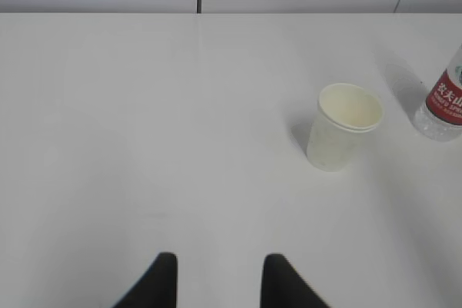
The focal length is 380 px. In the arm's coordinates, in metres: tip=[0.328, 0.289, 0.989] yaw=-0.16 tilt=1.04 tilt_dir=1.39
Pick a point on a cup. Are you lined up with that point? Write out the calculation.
Cup: at (341, 126)
Spot straight below the gripper: below the image
Error right in the image ≈ 0.127 m
Error up in the image ≈ 0.227 m
Image right, in the arm's axes = (cos(yaw), sin(yaw)) = (cos(-0.16), sin(-0.16)) = (0.987, -0.159)
Image up, in the arm's axes = (-sin(yaw), cos(yaw)) = (0.159, 0.987)
Move = error right × image right + error up × image up = 0.127 × (0.987, -0.159) + 0.227 × (0.159, 0.987) = (0.161, 0.204) m
New position = tip + move = (0.328, 0.289) + (0.161, 0.204) = (0.489, 0.493) m
Length of the move = √(0.161² + 0.204²) = 0.260 m
Lined up (within 0.02 m)? 0.260 ≥ 0.02, so no
